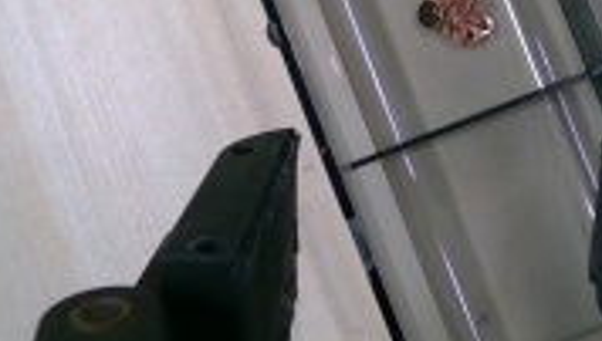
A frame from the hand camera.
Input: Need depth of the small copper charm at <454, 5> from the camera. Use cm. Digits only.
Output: 17.8
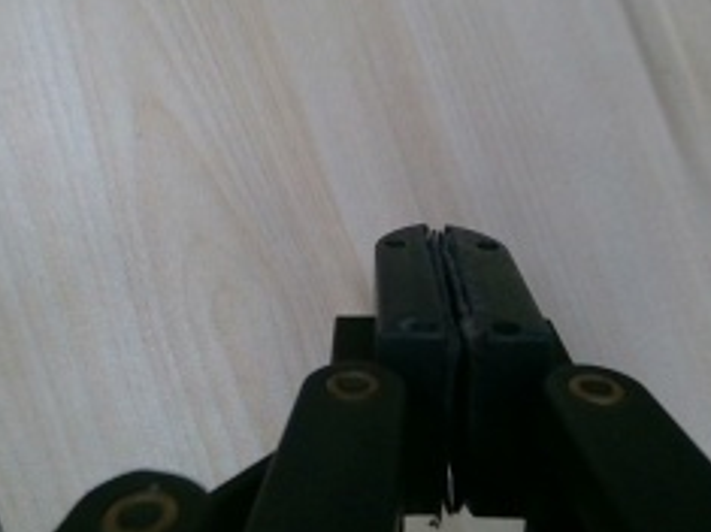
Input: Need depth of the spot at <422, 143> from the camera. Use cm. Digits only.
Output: 16.6
